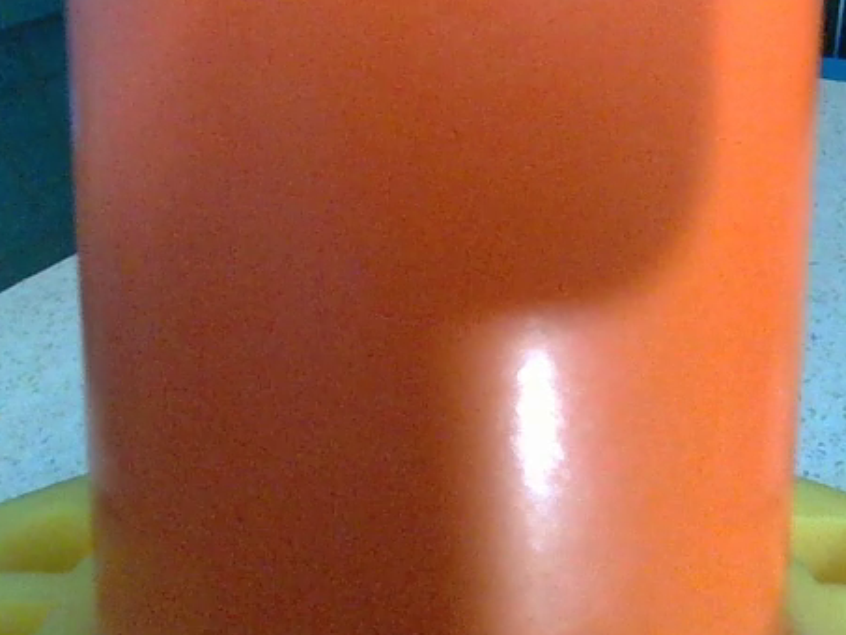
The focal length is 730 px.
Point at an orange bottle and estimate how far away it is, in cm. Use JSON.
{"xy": [454, 236], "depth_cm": 4.3}
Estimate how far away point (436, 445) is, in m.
0.044
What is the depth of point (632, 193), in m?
0.044
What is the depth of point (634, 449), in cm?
4.5
